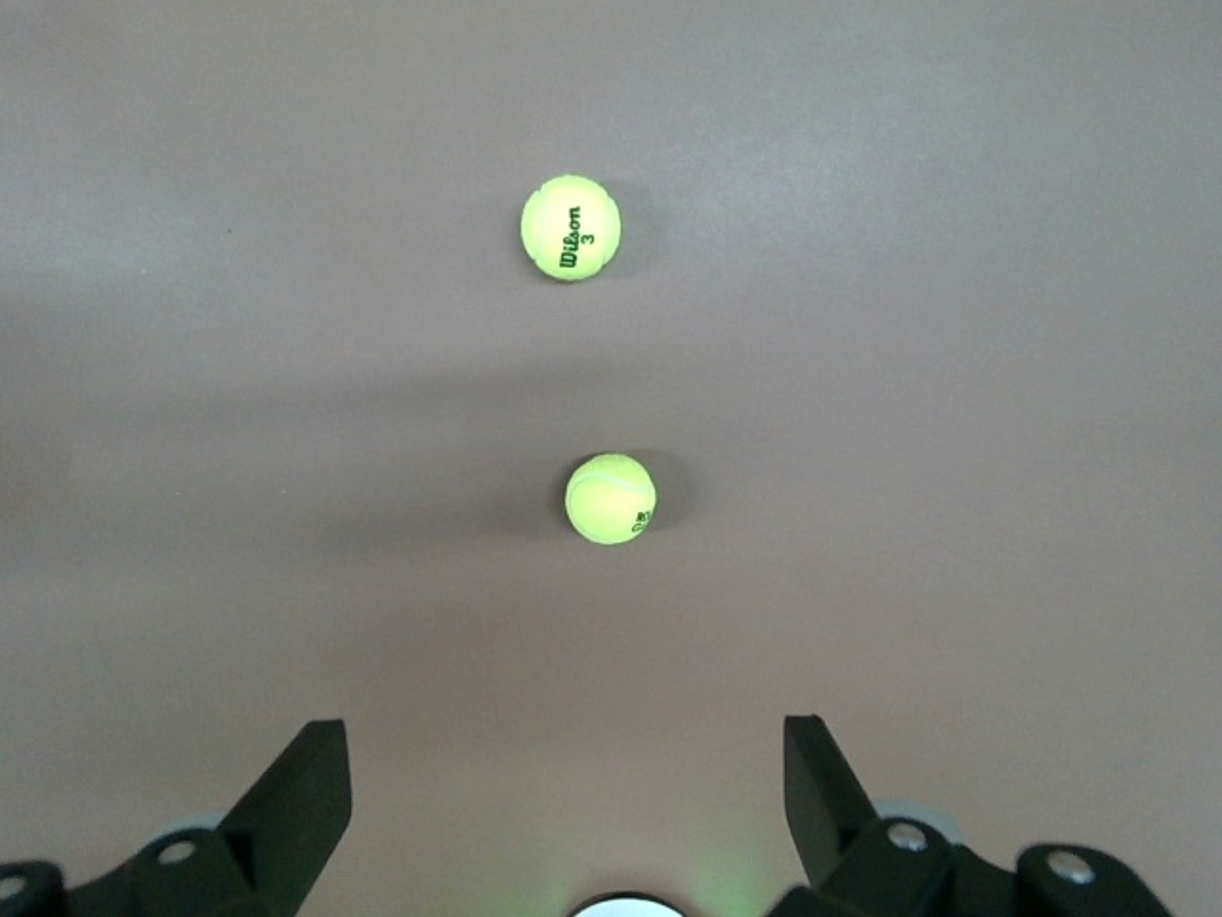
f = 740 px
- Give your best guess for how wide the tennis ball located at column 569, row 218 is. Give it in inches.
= 2.6
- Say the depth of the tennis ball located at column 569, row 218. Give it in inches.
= 19.1
